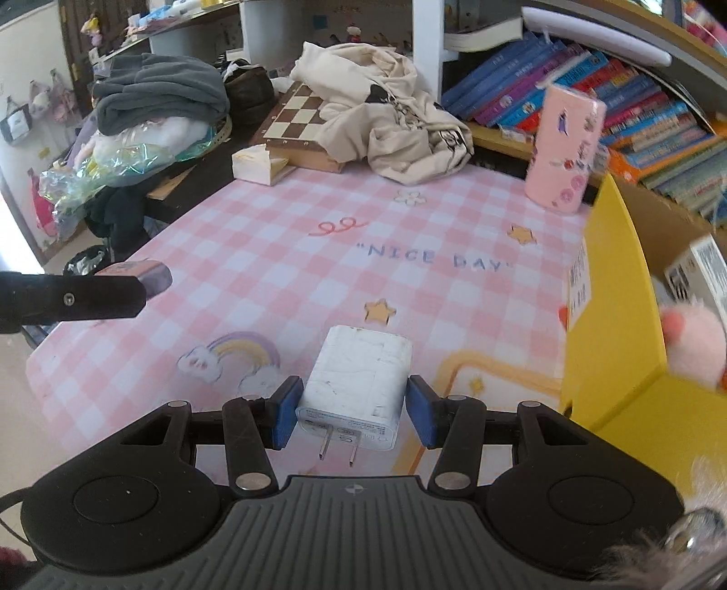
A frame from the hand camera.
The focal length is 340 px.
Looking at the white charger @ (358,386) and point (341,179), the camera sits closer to the white charger @ (358,386).
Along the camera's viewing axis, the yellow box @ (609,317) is 16 centimeters out.
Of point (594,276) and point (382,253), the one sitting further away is point (382,253).
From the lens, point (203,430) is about 8 centimeters away.
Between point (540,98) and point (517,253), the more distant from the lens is point (540,98).
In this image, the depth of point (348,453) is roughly 19 centimeters.
